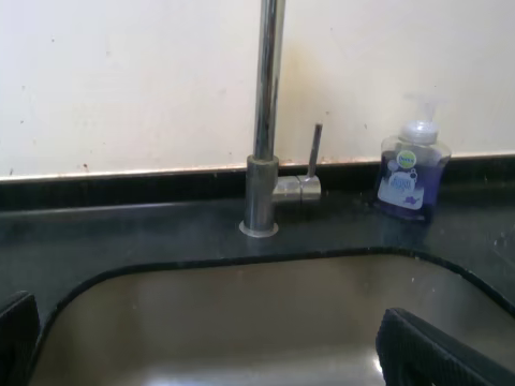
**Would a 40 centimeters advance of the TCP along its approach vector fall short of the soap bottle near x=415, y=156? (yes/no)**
no

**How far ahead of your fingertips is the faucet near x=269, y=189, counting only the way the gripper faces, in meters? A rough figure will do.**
0.29 meters

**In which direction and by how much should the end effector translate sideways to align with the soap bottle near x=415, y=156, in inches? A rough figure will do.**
right: 10 inches

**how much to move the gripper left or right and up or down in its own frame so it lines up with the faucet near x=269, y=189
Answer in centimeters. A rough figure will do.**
right: 7 centimeters, down: 11 centimeters

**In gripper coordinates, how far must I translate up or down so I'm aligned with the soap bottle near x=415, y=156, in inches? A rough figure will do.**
down: 3 inches

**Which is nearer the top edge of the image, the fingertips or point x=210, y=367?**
the fingertips

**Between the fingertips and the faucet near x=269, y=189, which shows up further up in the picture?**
the faucet near x=269, y=189

